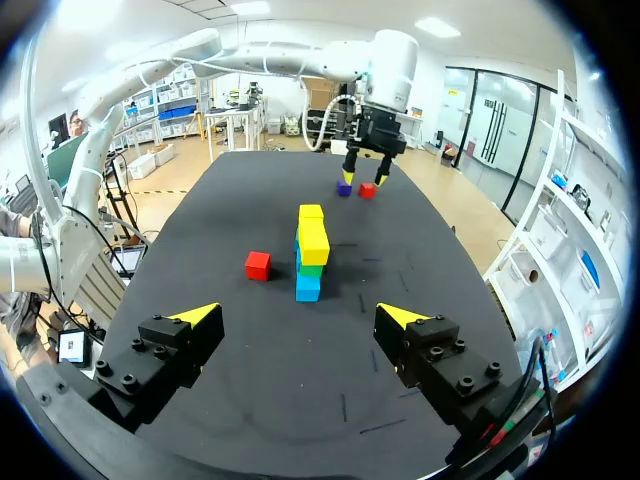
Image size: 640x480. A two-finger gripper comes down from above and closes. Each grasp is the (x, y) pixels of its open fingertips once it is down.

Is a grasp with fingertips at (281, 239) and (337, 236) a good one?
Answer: Yes

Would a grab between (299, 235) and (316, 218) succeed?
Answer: No

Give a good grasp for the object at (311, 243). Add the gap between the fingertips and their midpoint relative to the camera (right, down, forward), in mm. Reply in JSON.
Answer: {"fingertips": [[283, 242], [336, 248]], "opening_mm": 74, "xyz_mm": [5, 17, 288]}

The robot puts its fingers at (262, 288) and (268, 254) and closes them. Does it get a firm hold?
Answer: Yes

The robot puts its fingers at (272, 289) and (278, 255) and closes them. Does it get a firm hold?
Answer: No

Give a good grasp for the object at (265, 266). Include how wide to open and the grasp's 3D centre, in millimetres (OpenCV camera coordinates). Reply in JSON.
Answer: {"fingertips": [[243, 266], [276, 273]], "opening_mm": 54, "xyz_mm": [-71, 56, 313]}

